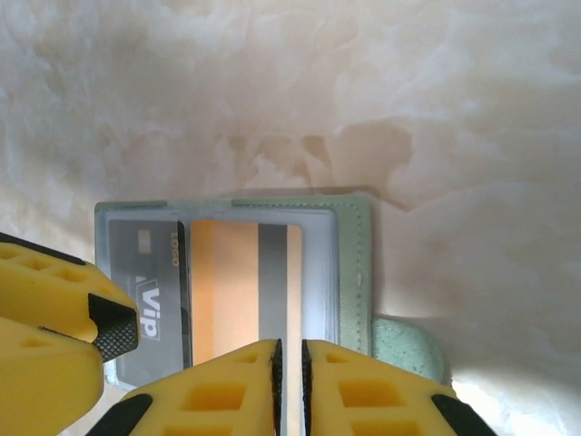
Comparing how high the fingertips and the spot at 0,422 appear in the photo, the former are higher.
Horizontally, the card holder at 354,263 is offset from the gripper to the right.
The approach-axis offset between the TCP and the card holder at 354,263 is 37 mm.
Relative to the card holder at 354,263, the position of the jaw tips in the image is lower.
